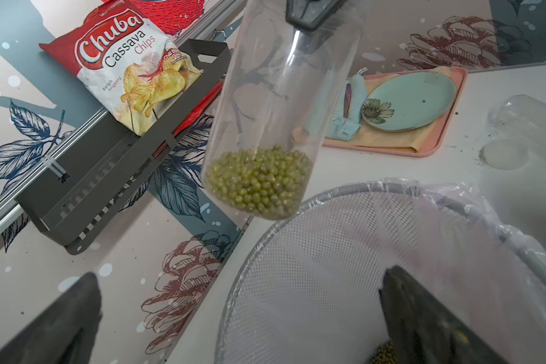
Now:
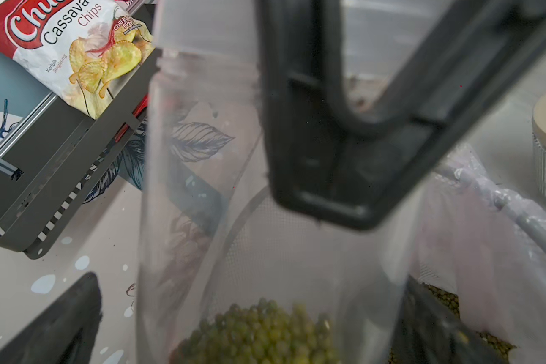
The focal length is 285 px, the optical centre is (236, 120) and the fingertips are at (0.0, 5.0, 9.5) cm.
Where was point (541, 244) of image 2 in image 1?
[537, 274]
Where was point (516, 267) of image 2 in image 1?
[518, 296]
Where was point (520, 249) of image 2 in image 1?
[520, 279]
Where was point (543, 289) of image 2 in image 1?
[538, 313]
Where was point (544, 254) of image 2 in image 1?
[540, 283]
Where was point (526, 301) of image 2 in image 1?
[528, 329]
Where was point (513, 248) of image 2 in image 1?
[515, 279]
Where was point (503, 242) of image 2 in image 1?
[506, 274]
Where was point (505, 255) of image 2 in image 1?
[509, 286]
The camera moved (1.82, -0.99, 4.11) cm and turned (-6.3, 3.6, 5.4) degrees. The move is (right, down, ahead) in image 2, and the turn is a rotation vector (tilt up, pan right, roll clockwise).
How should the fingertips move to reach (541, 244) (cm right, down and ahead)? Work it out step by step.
In image 1: (537, 274)
Lens distortion: small
Without the rotation = (537, 274) rotated by (6.3, -3.6, -5.4) degrees = (500, 203)
Parallax in x = 500 - 541 = -41 px
Pixels from centre = 500 - 236 = 264 px
Depth = (focal length * move right - pixels from centre * move ahead) / parallax = (285 * 1.82 - 264 * 4.11) / (-41) = (518.7 - 1085.04) / (-41) = -566.34 / (-41) = 13.8 cm
Right of the camera: about 14.8 cm
Down from the camera: about 5.7 cm
Offset = (right, down, depth) - fingertips = (14.8, 5.7, 13.8) - (0.0, 5.0, 9.5) = (14.8, 0.7, 4.3) cm
Between the fingers? no
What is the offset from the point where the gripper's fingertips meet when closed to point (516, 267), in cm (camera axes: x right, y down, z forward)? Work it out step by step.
In image 1: (518, 296)
Lens distortion: small
Without the rotation = (518, 296) rotated by (6.3, -3.6, -5.4) degrees = (484, 224)
Parallax in y = 224 - 267 = -43 px
Pixels from centre = 224 - 120 = 104 px
Depth = (focal length * move down - pixels from centre * move ahead) / parallax = (285 * (-0.99) - 104 * 4.11) / (-43) = (-282.15 - 427.44) / (-43) = -709.59 / (-43) = 16.5 cm
Right of the camera: about 16.2 cm
Down from the camera: about 8.0 cm
Offset = (right, down, depth) - fingertips = (16.2, 8.0, 16.5) - (0.0, 5.0, 9.5) = (16.2, 3.0, 7.0) cm
Between the fingers? no
